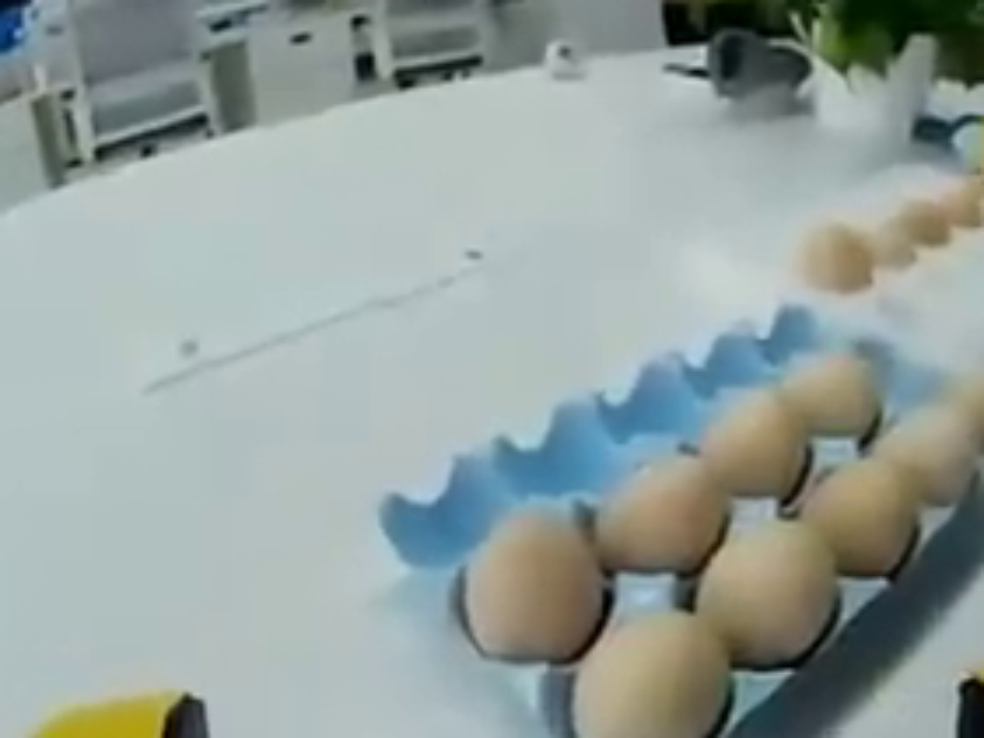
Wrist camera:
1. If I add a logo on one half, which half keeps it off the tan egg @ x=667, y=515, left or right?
left
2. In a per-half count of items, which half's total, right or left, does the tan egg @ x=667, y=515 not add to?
left
